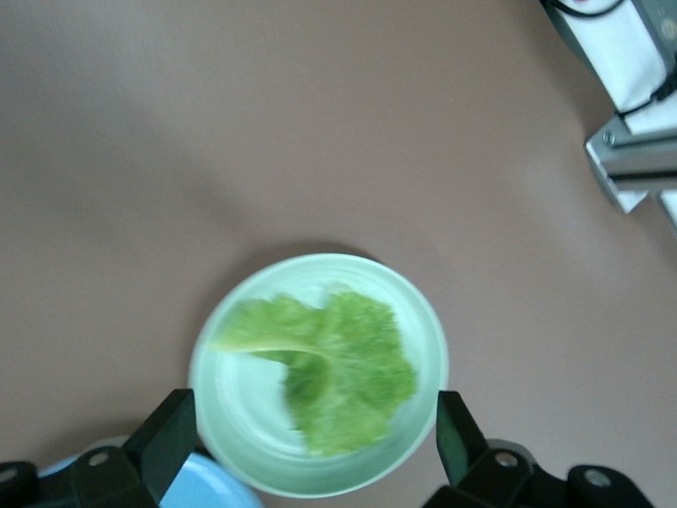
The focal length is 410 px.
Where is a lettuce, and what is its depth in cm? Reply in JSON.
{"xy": [349, 380], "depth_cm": 32.4}
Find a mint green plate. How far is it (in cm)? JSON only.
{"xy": [245, 429], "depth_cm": 32.3}
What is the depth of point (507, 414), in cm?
38.7
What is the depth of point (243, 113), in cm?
30.3
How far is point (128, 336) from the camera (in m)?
0.307
